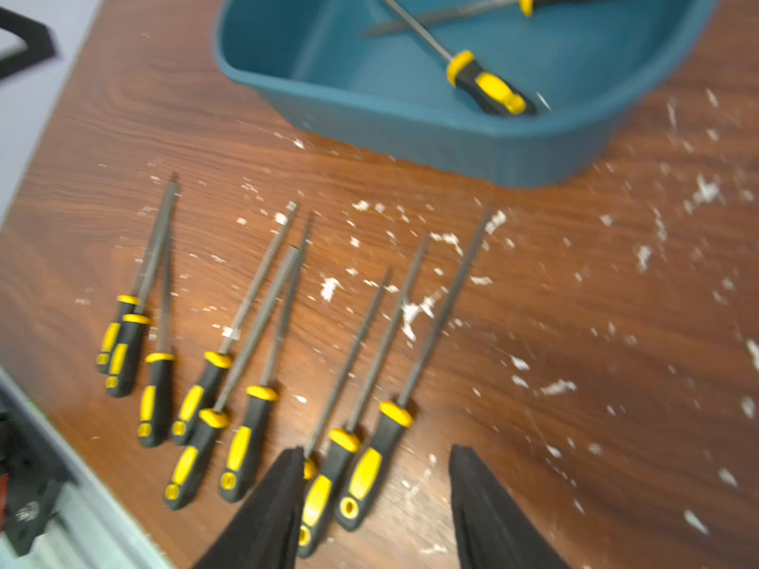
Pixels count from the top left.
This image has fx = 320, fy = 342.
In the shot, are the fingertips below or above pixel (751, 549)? above
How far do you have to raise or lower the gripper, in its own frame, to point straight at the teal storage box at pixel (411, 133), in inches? 3.2 inches up
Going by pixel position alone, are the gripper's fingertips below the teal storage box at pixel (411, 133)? yes
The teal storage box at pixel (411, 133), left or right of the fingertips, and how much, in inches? 0.8 inches right
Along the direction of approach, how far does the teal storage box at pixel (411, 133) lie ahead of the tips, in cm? 10.6 centimetres
